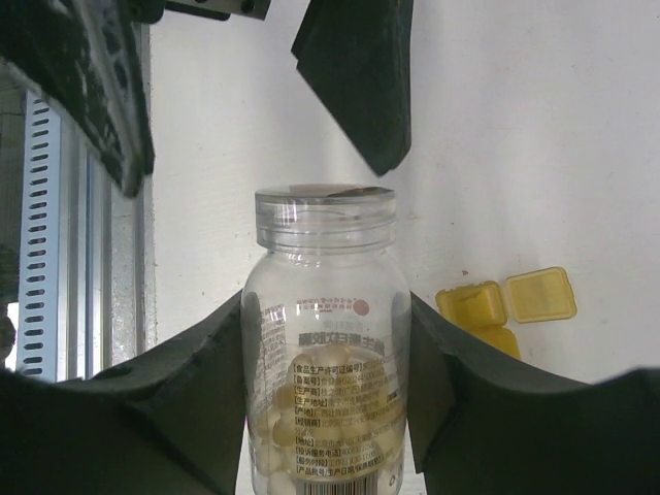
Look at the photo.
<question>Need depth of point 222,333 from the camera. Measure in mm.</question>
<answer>approximately 101 millimetres</answer>
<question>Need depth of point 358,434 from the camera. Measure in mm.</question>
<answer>approximately 105 millimetres</answer>
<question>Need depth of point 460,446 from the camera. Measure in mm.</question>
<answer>approximately 76 millimetres</answer>
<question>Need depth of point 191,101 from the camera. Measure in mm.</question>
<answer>approximately 332 millimetres</answer>
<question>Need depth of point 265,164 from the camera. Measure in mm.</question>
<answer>approximately 311 millimetres</answer>
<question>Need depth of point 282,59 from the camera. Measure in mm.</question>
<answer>approximately 324 millimetres</answer>
